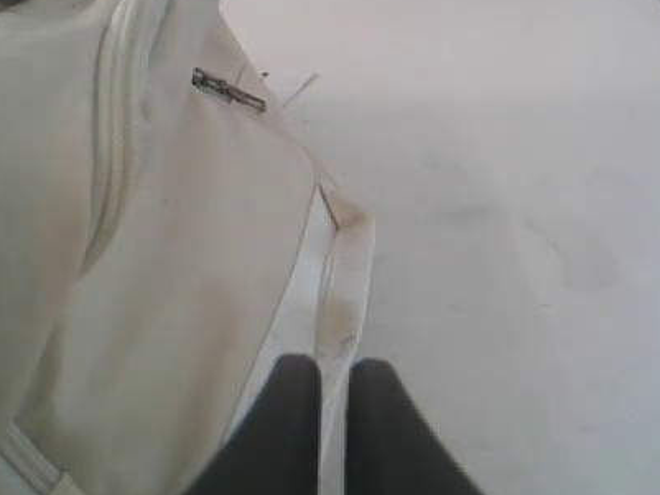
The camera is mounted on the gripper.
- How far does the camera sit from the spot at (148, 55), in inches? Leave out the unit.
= 8.1
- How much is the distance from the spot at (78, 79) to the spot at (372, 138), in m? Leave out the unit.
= 0.280
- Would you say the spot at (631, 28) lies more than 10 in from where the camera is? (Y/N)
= Y.
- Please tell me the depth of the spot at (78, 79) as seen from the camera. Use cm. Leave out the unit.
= 19.2
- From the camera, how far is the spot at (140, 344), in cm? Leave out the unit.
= 26.0
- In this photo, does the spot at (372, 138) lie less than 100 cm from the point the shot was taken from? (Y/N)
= Y.
